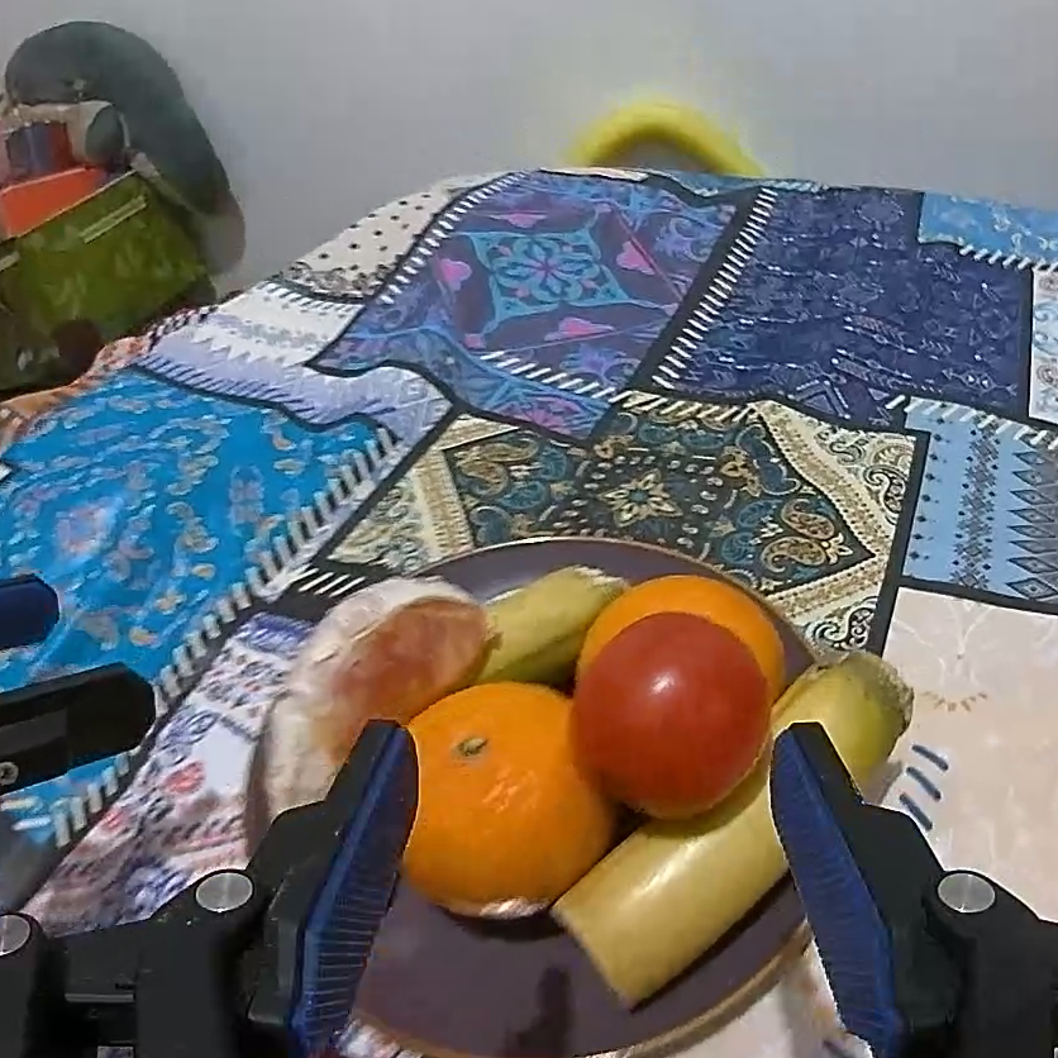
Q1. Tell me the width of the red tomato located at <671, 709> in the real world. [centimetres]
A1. 4.7 cm

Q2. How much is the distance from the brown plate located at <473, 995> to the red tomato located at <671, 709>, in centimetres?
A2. 10.5 cm

